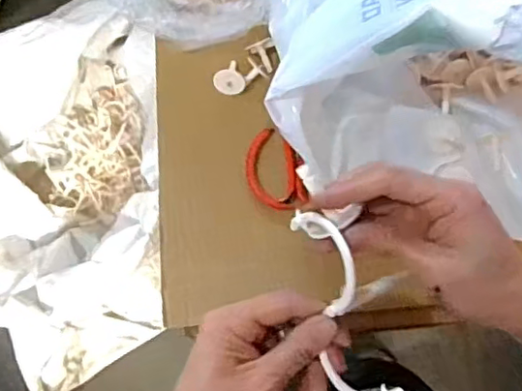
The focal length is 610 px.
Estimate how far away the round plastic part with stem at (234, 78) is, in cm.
67.3
